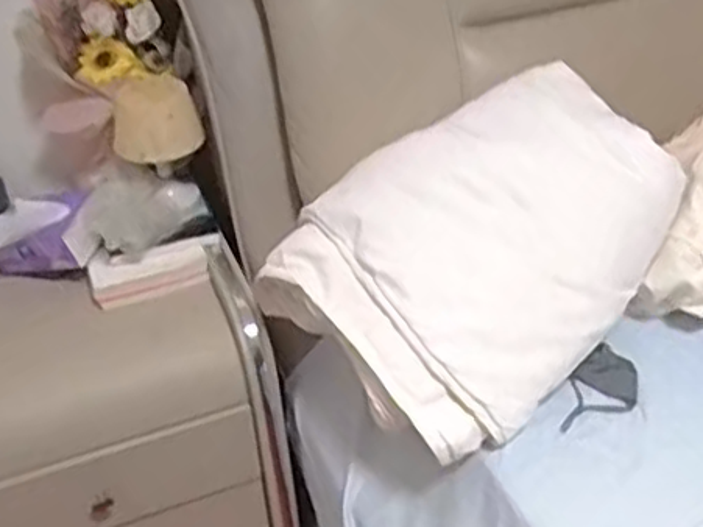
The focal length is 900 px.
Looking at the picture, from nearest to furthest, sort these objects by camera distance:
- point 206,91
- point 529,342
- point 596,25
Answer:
point 529,342
point 206,91
point 596,25

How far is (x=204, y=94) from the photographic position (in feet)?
3.391

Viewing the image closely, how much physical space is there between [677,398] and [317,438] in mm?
429

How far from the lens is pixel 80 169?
118.1cm

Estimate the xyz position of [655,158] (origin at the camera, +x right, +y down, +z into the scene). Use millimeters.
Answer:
(306, -106, 921)

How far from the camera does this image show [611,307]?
35.78 inches

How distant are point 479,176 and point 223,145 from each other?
343 mm

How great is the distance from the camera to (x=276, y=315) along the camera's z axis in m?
1.008

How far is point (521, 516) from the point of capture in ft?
2.676

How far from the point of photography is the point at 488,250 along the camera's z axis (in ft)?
2.864

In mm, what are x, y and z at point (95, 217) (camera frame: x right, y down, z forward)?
(-305, -55, 1060)

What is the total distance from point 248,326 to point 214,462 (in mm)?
178

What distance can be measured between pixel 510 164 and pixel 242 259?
37.9 cm

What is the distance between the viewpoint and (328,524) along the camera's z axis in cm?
115.5

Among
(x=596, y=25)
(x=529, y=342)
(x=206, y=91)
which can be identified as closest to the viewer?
(x=529, y=342)

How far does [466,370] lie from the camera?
85.7 centimetres

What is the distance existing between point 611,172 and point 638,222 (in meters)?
0.056

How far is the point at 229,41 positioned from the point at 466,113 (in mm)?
279

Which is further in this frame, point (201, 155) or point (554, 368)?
point (201, 155)

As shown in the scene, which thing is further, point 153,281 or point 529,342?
point 153,281

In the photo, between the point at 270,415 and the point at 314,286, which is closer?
the point at 314,286

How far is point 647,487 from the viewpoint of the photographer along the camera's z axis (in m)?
0.826

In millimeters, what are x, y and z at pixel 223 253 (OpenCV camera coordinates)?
(-158, -12, 1104)
